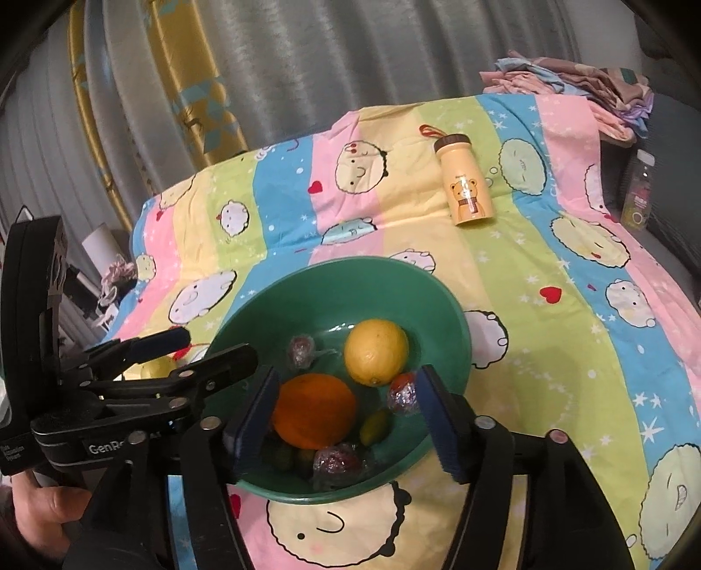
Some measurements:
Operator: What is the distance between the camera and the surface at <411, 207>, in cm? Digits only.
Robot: 44.2
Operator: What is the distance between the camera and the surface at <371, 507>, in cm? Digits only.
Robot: 14.7
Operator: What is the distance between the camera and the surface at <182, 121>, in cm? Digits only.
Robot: 69.7
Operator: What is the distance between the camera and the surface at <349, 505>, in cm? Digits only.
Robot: 15.3
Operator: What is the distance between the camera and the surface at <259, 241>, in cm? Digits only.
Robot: 52.3
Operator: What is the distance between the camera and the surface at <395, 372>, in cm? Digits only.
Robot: 20.1
